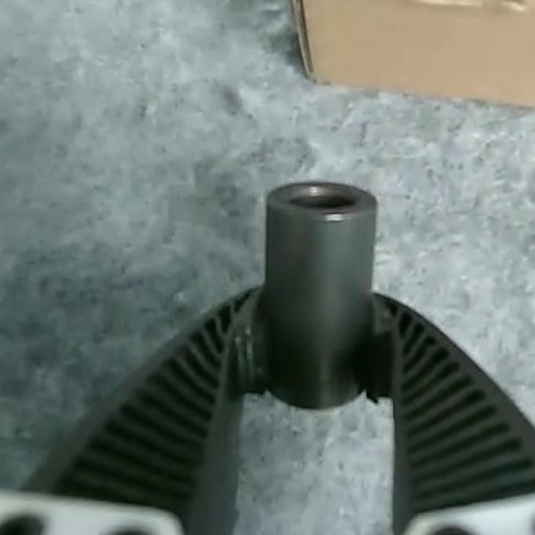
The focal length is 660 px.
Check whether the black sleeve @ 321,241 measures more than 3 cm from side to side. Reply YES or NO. NO.
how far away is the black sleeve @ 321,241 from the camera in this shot About 10.4 cm.
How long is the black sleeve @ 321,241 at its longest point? About 3.9 cm.
